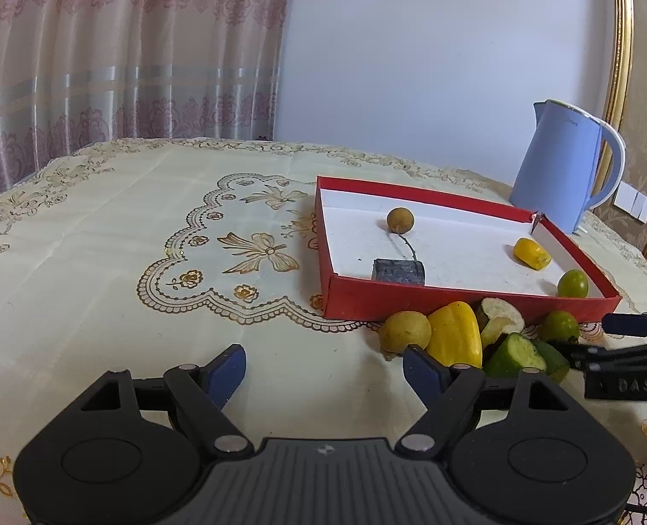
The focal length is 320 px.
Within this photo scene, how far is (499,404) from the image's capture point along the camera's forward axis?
3.27 inches

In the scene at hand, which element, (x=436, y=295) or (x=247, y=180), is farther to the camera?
(x=247, y=180)

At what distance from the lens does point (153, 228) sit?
0.878ft

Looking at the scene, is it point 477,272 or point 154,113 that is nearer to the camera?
point 477,272

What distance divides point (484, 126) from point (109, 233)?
48.15 inches

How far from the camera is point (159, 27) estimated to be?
0.64 metres

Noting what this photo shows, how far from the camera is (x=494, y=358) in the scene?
15.7 cm

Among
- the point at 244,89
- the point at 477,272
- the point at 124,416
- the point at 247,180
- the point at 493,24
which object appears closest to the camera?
the point at 124,416

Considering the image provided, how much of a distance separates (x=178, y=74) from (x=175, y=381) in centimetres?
99.0

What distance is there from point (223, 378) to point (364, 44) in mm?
1278

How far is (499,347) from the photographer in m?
0.16

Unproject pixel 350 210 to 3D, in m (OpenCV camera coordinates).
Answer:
(0.030, -0.058, 0.349)

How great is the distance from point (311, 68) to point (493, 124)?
74.4cm

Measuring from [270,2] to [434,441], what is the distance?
143.7cm

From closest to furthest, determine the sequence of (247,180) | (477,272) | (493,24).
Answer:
1. (477,272)
2. (247,180)
3. (493,24)

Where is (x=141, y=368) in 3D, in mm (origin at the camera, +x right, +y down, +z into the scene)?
(-99, 56, 145)

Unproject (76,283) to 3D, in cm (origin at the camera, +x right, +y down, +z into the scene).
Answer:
(-18.7, 1.4, 18.8)

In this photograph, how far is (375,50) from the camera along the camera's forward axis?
1.01 meters

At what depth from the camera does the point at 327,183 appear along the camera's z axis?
341 millimetres

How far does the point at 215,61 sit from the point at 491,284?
43.10 inches

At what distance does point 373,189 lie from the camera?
34.9 cm

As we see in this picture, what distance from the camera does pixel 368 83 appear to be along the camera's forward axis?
1.09 m

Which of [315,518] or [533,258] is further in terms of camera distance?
[533,258]
